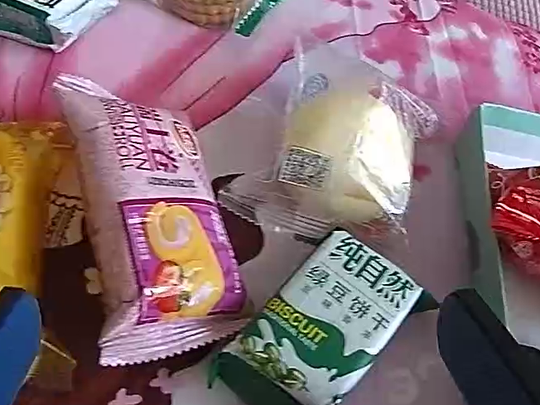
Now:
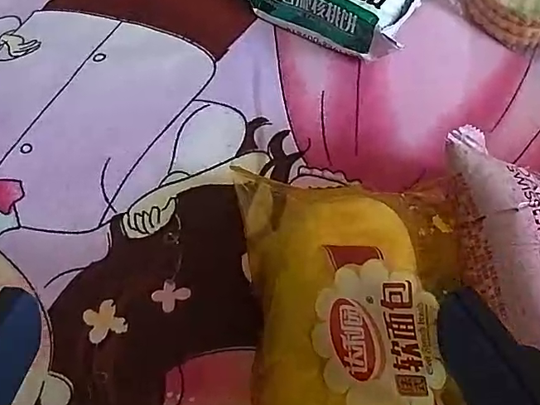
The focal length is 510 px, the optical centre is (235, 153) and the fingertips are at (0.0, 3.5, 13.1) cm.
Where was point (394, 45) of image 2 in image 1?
[70, 34]
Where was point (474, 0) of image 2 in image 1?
out of view
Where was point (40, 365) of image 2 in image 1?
out of view
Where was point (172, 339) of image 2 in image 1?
out of view
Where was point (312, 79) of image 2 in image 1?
[13, 68]
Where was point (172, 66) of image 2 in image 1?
out of view
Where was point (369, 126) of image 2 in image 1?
[50, 96]
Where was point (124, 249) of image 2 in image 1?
out of view
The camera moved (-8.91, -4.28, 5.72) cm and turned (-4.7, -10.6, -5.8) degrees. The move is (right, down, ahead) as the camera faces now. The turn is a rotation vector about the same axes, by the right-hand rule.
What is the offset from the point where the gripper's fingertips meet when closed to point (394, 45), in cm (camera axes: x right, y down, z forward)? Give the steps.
Same point in image 1: (70, 34)
Lens distortion: too large to triangulate
Depth ≈ 17.5 cm
Right of the camera ≈ 5.7 cm
Down from the camera ≈ -3.9 cm
Offset = (right, down, depth) - fingertips = (5.7, -3.9, 17.5) - (0.0, 3.5, 13.1) = (5.7, -7.4, 4.4) cm
Is that point where the fingertips would close? no
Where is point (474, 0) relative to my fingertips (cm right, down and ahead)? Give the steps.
Same point in image 1: out of view, so can't triangulate
Depth ≈ 20.9 cm
Right of the camera ≈ 11.0 cm
Down from the camera ≈ -7.0 cm
Offset = (right, down, depth) - fingertips = (11.0, -7.0, 20.9) - (0.0, 3.5, 13.1) = (11.0, -10.5, 7.8) cm
Is that point where the fingertips would close? no
